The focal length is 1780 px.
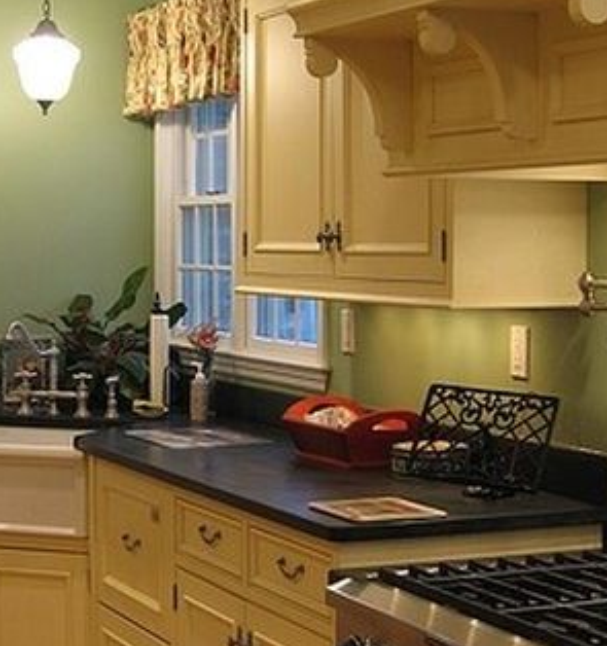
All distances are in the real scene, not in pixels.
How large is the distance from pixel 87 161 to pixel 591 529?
3.01 metres

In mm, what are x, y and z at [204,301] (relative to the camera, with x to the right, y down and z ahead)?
(-326, -71, 5863)

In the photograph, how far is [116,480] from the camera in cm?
465

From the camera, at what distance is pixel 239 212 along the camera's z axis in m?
4.73

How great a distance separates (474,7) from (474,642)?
103cm

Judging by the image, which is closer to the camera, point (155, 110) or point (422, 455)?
point (422, 455)

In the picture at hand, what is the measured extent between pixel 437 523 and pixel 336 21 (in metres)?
0.96

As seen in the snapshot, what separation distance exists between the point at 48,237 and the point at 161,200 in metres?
0.41

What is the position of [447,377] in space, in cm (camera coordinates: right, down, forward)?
(34, 13, 420)

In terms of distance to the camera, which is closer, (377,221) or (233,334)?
(377,221)

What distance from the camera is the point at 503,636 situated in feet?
9.14

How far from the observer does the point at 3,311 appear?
597 cm

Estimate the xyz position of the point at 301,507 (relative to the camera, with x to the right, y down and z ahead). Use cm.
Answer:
(0, 37, 357)

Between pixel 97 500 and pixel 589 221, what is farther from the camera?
pixel 97 500

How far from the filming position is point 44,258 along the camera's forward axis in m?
6.01

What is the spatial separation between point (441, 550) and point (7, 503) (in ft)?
6.22

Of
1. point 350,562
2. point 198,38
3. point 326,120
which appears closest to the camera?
point 350,562

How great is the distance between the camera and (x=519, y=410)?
12.3 ft

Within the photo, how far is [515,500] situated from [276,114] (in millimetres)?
1268

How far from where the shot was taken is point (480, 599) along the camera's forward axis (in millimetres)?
2988

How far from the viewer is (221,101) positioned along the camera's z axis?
18.6 ft

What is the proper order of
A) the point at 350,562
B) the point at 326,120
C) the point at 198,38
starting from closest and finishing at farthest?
the point at 350,562
the point at 326,120
the point at 198,38

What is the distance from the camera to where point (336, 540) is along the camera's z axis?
334 centimetres
